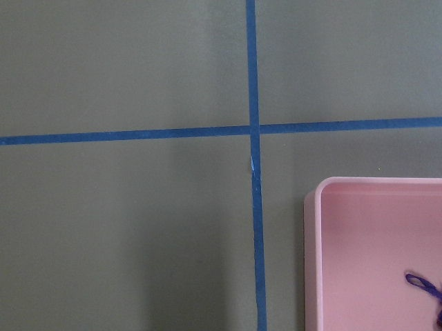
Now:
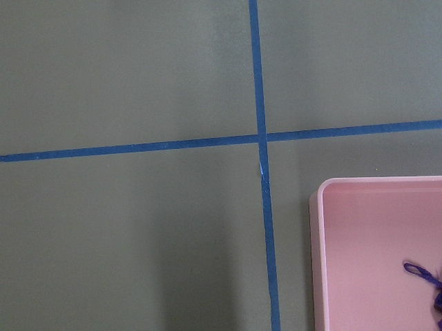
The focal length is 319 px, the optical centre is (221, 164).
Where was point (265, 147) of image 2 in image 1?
[257, 140]
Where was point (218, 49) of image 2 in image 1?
[210, 30]
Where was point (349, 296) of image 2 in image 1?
[345, 309]
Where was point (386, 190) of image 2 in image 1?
[389, 192]
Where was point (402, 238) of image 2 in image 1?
[404, 246]
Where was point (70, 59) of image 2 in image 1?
[45, 35]
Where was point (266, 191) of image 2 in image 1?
[257, 189]
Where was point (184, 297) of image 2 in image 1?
[161, 304]
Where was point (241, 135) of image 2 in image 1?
[231, 126]
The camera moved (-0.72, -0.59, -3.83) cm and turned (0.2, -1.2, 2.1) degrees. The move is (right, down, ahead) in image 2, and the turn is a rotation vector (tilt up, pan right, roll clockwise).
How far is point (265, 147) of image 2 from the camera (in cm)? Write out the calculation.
Same point in image 1: (257, 140)
Lens distortion: small
With the camera's turn undone = (257, 140) rotated by (-0.2, 1.2, -2.1) degrees = (263, 140)
Shift in y = 140 - 147 = -7 px, too small to triangulate
Estimated depth ≈ 38.2 cm
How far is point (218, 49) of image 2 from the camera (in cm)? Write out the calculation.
Same point in image 1: (210, 30)
Lens distortion: small
With the camera's turn undone = (210, 30) rotated by (-0.2, 1.2, -2.1) degrees = (212, 32)
Shift in y = 32 - 49 = -17 px
Pixels from centre = 32 - 164 = -132 px
Depth = (focal length · move down - pixels from centre · move ahead) / shift = (319 · (-0.59) - (-132) · (-3.83)) / (-17) = (-188.21 - 505.56) / (-17) = -693.77 / (-17) = 40.8 cm
